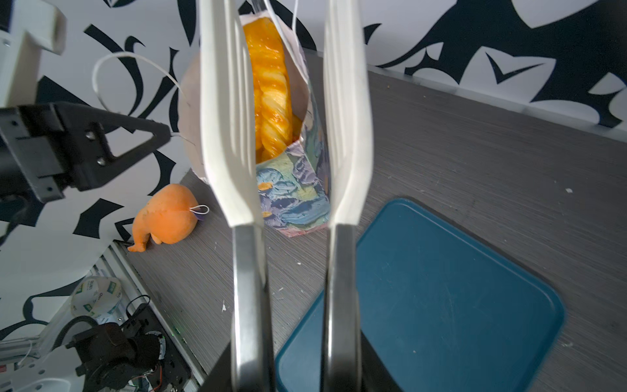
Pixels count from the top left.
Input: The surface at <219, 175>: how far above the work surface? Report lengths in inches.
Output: 15.1 in.
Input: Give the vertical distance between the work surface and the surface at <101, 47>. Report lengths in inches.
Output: 10.2 in.
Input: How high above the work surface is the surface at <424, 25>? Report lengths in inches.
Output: 3.5 in.
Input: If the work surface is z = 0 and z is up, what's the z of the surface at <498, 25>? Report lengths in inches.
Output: 4.2 in.
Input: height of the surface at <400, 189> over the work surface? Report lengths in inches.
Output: 0.0 in.
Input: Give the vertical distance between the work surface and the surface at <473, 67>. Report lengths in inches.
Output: 1.1 in.
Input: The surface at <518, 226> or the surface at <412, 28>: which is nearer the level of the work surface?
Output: The surface at <518, 226>.
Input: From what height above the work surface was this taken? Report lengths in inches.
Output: 16.8 in.
